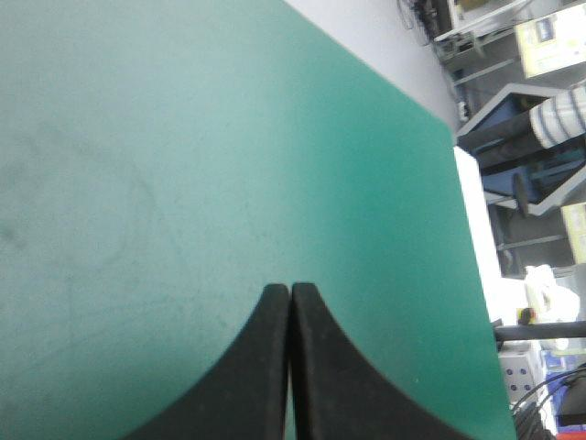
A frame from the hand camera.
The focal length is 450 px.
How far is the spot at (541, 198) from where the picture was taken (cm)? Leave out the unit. 414.5
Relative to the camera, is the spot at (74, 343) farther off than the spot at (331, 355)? Yes
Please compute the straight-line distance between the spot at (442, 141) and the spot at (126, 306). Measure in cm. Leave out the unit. 72.4
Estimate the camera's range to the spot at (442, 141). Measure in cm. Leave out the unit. 85.8
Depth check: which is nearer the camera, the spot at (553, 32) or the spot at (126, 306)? spot at (126, 306)
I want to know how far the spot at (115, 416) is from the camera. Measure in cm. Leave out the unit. 24.9
